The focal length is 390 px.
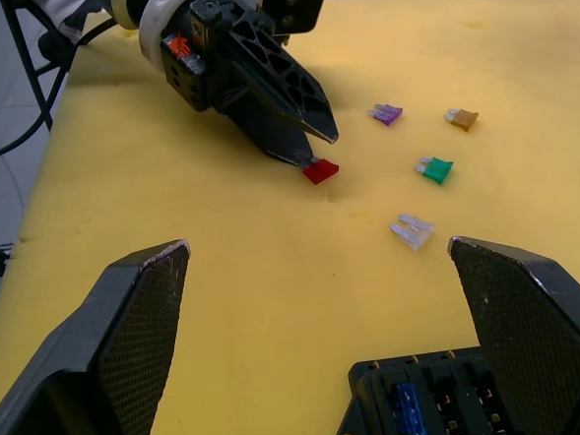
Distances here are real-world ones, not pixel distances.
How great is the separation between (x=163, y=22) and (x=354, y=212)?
0.141 metres

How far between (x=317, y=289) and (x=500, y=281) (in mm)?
100

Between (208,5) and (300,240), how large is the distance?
0.408 ft

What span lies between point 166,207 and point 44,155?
0.274ft

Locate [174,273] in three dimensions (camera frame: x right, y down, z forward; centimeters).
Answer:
(-2.8, 1.3, 9.2)

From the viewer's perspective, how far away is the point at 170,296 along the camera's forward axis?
0.089m

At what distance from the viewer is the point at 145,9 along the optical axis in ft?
0.667

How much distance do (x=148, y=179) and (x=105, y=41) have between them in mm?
160

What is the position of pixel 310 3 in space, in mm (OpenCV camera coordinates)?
(12, -129, 230)

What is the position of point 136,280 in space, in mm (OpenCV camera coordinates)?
(-29, 12, 71)

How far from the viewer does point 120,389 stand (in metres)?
0.062

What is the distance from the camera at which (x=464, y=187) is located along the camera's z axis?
0.722ft

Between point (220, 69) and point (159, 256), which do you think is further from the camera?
point (220, 69)

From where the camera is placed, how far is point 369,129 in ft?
0.814

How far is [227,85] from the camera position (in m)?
0.215

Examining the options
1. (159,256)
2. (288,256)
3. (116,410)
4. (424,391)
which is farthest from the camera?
(288,256)

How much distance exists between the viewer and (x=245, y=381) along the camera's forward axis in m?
0.146

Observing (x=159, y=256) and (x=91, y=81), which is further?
(x=91, y=81)

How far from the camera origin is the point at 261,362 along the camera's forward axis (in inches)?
5.95

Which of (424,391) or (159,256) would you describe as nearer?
(159,256)

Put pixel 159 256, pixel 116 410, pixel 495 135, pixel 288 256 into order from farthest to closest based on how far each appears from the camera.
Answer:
pixel 495 135 → pixel 288 256 → pixel 159 256 → pixel 116 410

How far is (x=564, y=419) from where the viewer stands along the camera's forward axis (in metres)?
0.064

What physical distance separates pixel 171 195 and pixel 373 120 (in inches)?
5.45
